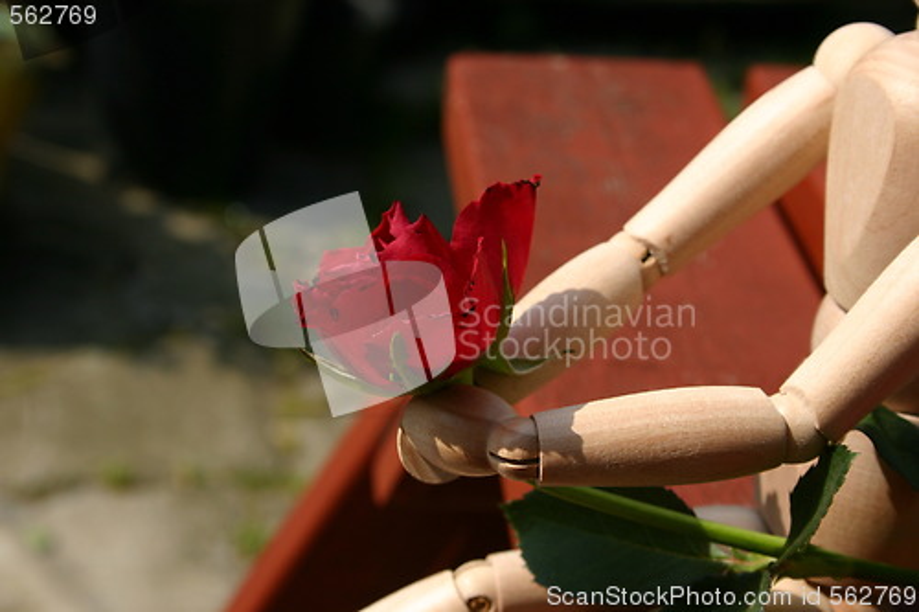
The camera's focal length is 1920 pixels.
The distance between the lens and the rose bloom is 0.366 m.
